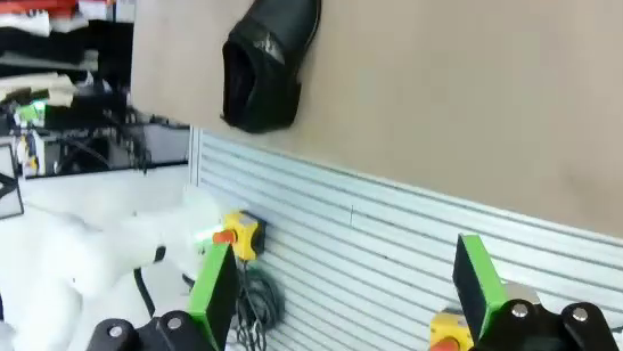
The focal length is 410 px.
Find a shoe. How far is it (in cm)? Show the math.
Location: (267, 46)
Endpoints: (237, 25), (310, 43)
Size in the image = √((310 - 237)² + (43 - 25)²) = 75 px
True size ≈ 9.9 cm
Distance from the camera = focal length × true size / size in the image = 410 × 9.9 / 75 = 54.1 cm
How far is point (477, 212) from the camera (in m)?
0.560
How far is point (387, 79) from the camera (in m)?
0.483
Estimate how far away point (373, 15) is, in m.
0.489
